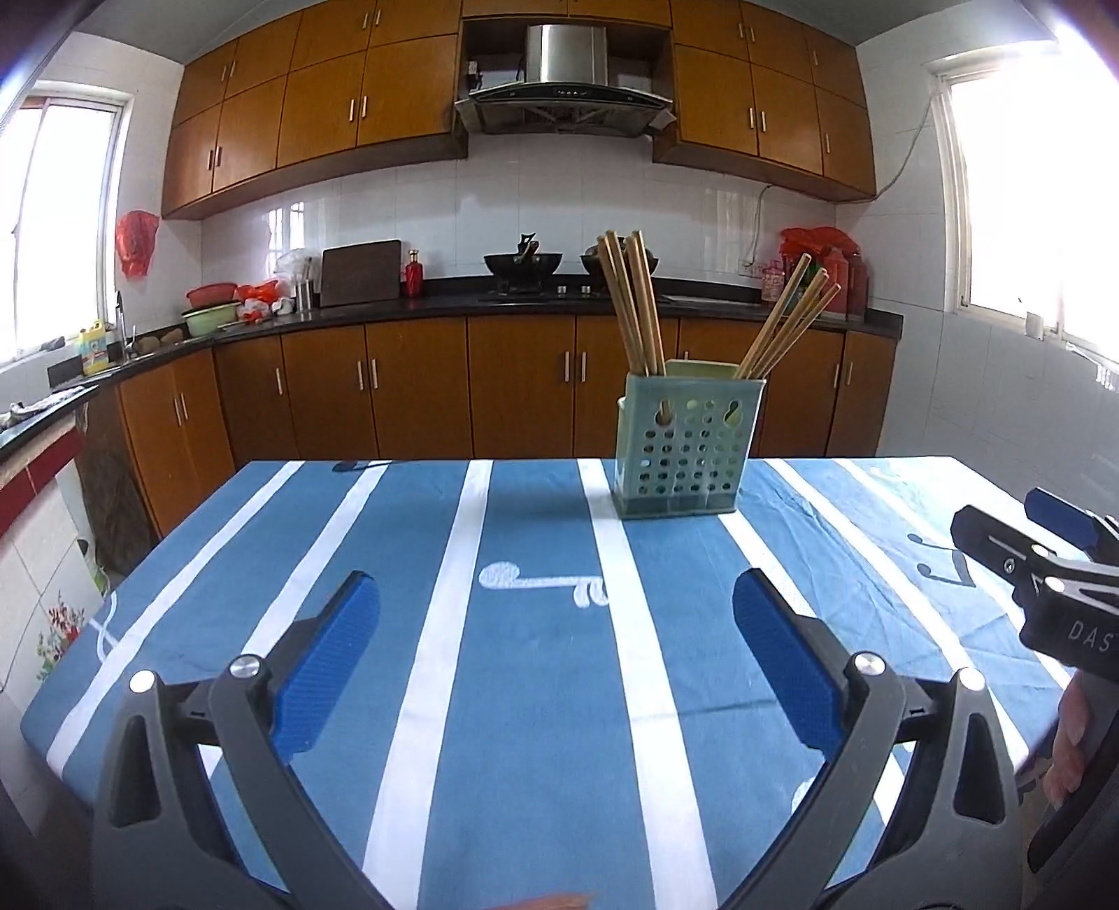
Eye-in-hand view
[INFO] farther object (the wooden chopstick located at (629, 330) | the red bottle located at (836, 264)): The red bottle
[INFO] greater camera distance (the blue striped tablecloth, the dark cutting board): The dark cutting board
